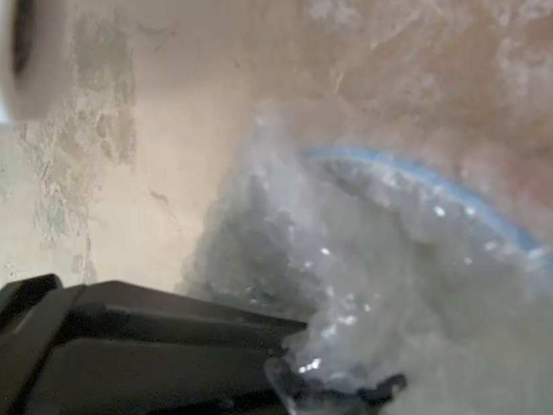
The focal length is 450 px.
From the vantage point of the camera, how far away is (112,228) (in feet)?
1.02

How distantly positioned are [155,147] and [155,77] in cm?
3.4

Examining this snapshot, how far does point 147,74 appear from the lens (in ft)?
0.82

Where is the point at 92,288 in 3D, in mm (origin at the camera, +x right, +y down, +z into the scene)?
(-46, 20, 122)

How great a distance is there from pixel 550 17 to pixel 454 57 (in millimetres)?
26

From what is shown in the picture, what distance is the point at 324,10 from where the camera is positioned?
159 millimetres

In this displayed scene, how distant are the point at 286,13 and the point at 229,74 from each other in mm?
41

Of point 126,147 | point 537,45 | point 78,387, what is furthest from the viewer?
point 126,147

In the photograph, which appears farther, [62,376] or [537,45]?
[537,45]

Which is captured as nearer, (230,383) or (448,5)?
(230,383)

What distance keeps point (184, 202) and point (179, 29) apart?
0.08 meters

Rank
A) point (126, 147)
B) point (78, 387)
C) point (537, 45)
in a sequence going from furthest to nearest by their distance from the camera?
point (126, 147) > point (537, 45) > point (78, 387)

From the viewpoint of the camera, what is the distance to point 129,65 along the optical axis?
0.26 metres

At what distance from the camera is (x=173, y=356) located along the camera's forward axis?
0.10 m

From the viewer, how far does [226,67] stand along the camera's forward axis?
203 millimetres

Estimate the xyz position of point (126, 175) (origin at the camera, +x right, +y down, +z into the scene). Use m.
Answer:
(-0.088, -0.017, 0.286)

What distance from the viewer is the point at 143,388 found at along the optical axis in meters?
0.09

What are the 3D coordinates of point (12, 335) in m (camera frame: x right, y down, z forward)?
(-0.053, 0.025, 0.099)

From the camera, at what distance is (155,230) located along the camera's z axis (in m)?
0.27

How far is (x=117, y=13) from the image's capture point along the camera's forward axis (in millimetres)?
263

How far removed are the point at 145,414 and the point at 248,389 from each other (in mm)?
22

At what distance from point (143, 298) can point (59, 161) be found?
0.898 ft

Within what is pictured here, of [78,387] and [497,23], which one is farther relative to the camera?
[497,23]
